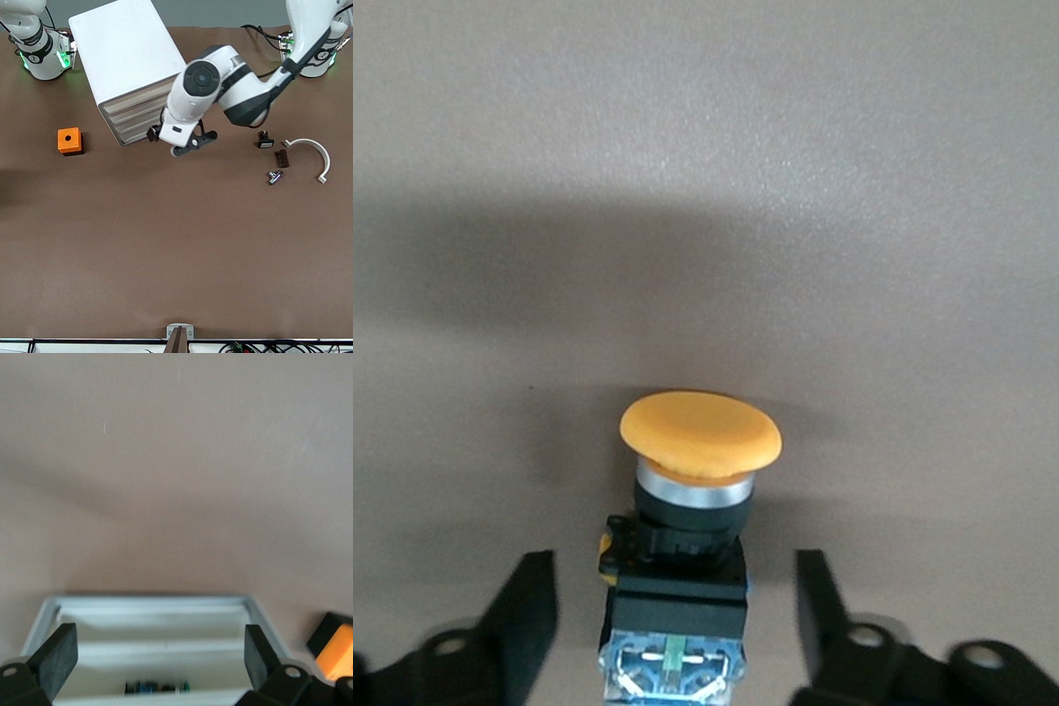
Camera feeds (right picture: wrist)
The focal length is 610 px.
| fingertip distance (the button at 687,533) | 1 inch |
